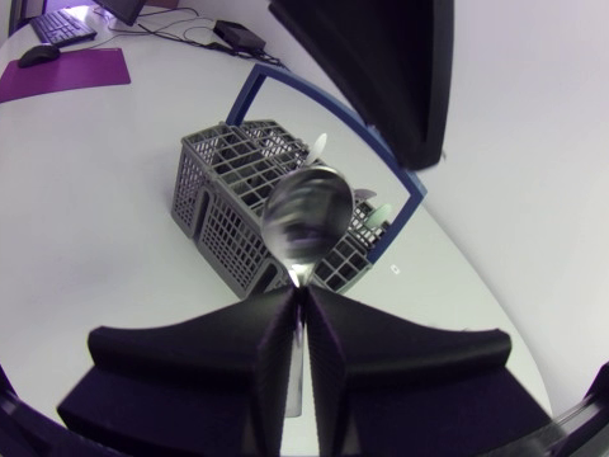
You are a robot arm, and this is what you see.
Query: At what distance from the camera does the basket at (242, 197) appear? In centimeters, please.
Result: 25.7 cm
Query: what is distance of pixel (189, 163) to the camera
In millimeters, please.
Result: 271 mm
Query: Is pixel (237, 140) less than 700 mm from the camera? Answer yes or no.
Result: yes
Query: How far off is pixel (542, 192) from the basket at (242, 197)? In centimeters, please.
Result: 60.6 cm
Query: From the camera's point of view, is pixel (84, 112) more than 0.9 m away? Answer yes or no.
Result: no
